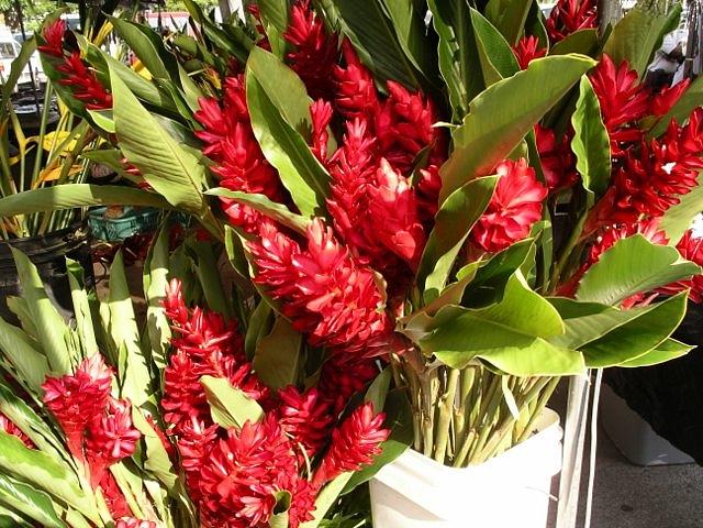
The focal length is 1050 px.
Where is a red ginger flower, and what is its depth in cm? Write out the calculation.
Position in the image: (322, 288)
Edges: (259, 231), (385, 344)
Apparent span = sqrt((385 - 259)^2 + (344 - 231)^2) = 169 px
True span ≈ 21.6 cm
Distance = focal length * true span / apparent span = 1050 * 21.6 / 169 = 134.2 cm
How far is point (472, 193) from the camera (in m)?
1.289
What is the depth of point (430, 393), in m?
1.601
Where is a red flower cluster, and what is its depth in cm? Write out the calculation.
Position in the image: (236, 151)
Edges: (225, 80), (255, 229)
Apparent span = sqrt((255 - 225)^2 + (229 - 80)^2) = 152 px
True span ≈ 21.2 cm
Distance = focal length * true span / apparent span = 1050 * 21.2 / 152 = 146.4 cm
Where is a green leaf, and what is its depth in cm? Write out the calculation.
Position in the image: (508, 117)
Edges: (441, 191), (579, 55)
Apparent span = sqrt((579 - 441)^2 + (191 - 55)^2) = 194 px
True span ≈ 23.5 cm
Distance = focal length * true span / apparent span = 1050 * 23.5 / 194 = 127.2 cm
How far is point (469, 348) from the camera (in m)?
1.352
